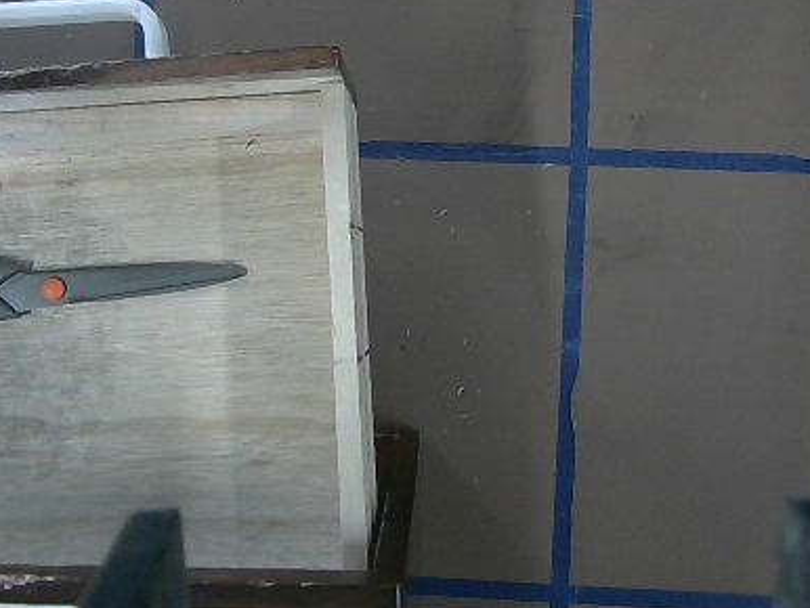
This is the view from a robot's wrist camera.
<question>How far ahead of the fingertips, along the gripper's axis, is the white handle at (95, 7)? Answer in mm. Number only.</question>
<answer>251</answer>
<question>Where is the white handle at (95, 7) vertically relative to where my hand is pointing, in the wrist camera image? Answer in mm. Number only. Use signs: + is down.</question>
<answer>-102</answer>
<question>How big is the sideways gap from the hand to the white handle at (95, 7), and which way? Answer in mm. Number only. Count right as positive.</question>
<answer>-140</answer>
